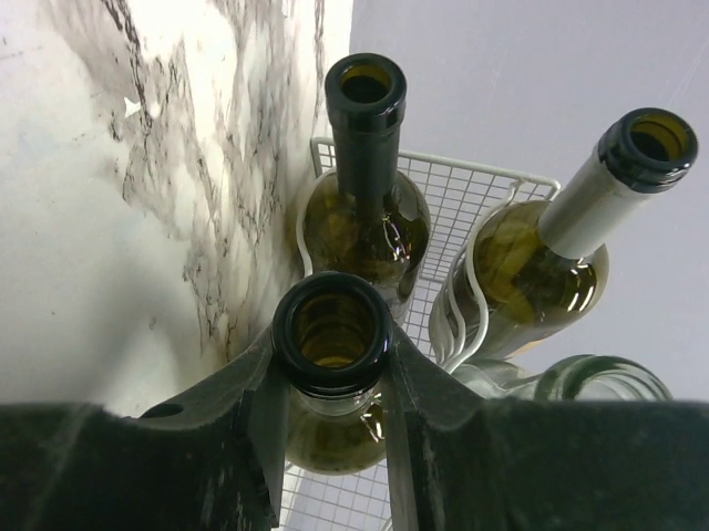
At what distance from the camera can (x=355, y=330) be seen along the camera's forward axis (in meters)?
0.134

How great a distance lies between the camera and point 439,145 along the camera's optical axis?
0.363m

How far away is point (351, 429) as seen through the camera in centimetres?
18.2

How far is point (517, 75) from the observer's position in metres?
0.316

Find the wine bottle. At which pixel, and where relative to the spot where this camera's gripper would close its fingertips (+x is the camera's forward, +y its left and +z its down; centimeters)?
(330, 333), offset (-1.0, 0.3, 0.1)

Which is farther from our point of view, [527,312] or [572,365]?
[527,312]

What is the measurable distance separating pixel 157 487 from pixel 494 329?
0.729 ft

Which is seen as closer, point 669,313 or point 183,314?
point 183,314

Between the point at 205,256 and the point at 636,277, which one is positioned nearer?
the point at 205,256

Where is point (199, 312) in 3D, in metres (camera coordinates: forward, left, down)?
(0.168, 0.061, 0.017)

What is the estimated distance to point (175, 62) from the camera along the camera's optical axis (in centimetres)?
11.7

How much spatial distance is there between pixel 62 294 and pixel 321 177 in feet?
0.554

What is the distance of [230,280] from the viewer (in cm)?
19.1

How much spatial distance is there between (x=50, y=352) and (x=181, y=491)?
6.8cm

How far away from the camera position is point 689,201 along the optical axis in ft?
1.145

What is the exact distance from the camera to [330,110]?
0.512ft

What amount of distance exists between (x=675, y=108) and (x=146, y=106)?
35.3cm

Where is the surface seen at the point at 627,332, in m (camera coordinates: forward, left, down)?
(0.449, -0.281, 0.067)
